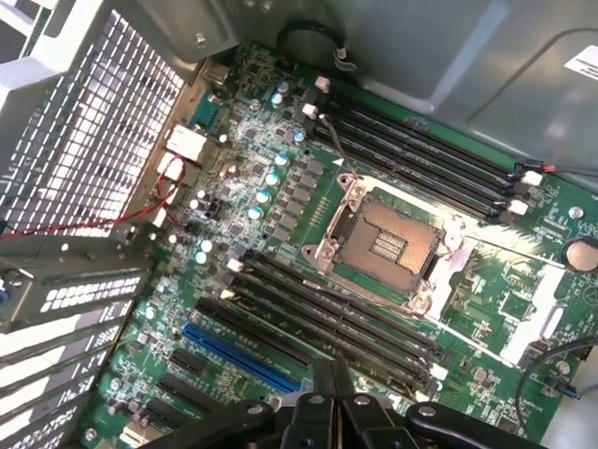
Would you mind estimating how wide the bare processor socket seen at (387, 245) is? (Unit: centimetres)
6.0 cm
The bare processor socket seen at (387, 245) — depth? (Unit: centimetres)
25.3 cm
